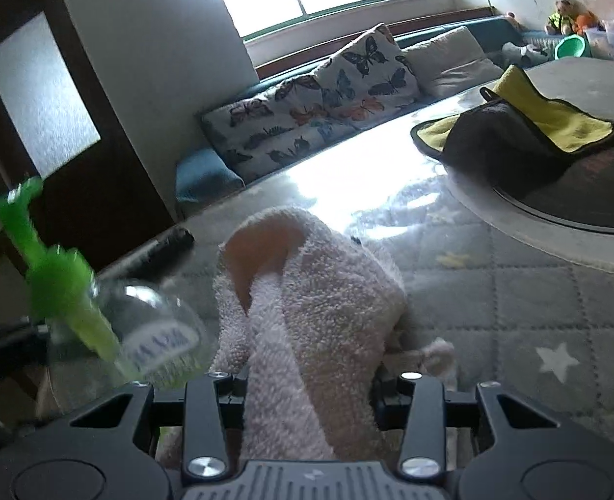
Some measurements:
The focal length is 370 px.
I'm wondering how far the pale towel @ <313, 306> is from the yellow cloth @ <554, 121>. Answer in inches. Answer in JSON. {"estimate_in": 16.3}
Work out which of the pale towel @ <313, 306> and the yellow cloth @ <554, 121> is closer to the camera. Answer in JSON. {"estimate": "pale towel"}
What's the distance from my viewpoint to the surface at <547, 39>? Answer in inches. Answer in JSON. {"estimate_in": 66.3}
